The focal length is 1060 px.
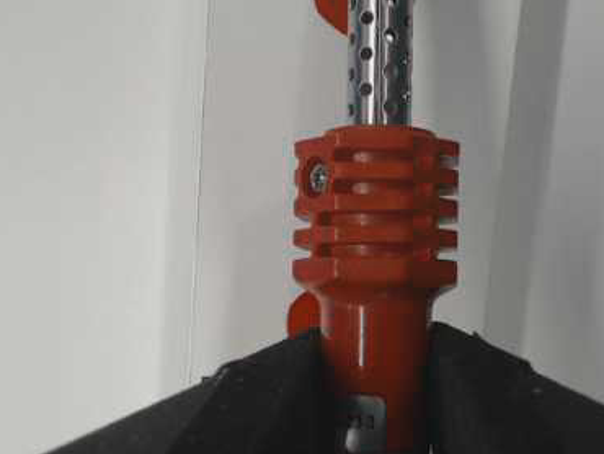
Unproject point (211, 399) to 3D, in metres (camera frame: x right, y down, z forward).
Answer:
(-0.009, 0.018, 0.110)

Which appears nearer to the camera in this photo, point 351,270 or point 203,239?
point 351,270

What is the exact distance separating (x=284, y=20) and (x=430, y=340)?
0.244 ft

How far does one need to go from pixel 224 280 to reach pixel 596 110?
0.08 m

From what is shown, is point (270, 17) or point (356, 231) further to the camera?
point (270, 17)

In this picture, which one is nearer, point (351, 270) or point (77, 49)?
point (351, 270)

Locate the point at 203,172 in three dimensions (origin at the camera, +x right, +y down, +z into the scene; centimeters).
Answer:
(-1.8, -1.0, 20.0)

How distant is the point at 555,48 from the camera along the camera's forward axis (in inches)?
8.30

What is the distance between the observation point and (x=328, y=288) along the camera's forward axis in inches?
5.93

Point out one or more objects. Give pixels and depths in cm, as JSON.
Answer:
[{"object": "soldering iron", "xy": [374, 231], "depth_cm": 14.6}]

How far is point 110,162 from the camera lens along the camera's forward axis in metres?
0.21

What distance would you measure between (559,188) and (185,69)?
78 mm

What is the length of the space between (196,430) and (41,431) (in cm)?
12.7

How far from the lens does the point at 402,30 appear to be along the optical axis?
156mm

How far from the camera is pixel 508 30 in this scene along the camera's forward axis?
20.3cm

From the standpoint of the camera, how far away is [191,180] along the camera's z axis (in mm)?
210

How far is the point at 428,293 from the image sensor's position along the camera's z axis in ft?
0.50

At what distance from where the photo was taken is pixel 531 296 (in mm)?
218
